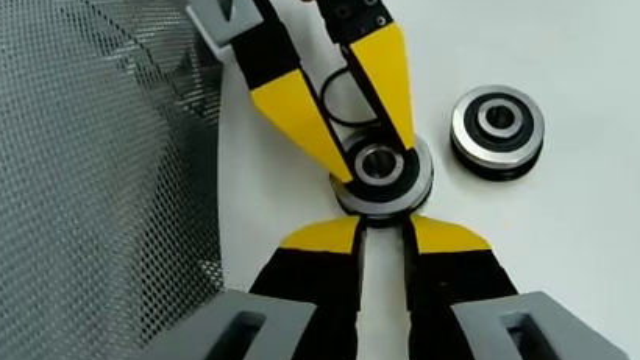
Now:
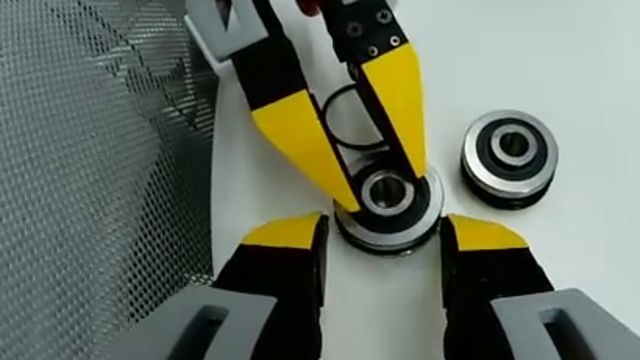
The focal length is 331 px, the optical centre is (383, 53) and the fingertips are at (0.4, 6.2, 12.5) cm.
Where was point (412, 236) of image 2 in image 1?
[403, 205]
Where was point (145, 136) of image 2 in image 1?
[155, 123]
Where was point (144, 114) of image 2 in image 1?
[152, 103]
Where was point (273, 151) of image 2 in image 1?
[271, 127]
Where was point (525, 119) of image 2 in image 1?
[511, 93]
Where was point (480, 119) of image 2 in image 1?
[467, 94]
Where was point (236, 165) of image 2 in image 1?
[240, 147]
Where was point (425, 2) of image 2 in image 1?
out of view
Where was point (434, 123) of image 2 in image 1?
[422, 98]
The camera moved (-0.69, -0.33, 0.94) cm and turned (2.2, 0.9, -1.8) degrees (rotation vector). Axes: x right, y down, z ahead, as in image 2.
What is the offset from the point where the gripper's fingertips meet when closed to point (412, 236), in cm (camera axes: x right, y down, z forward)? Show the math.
In image 1: (403, 205)
Lens distortion: too large to triangulate
Estimated depth ≈ 10.3 cm
Right of the camera ≈ 1.0 cm
Down from the camera ≈ 6.4 cm
Offset = (right, down, depth) − fingertips = (1.0, 6.4, 10.3) − (0.4, 6.2, 12.5) = (0.6, 0.2, -2.2) cm
Between the fingers? yes
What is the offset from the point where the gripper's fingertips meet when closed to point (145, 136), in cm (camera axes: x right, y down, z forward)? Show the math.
In image 1: (155, 123)
Lens distortion: too large to triangulate
Estimated depth ≈ 15.3 cm
Right of the camera ≈ -14.0 cm
Down from the camera ≈ 4.8 cm
Offset = (right, down, depth) − fingertips = (-14.0, 4.8, 15.3) − (0.4, 6.2, 12.5) = (-14.4, -1.4, 2.8) cm
Between the fingers? no
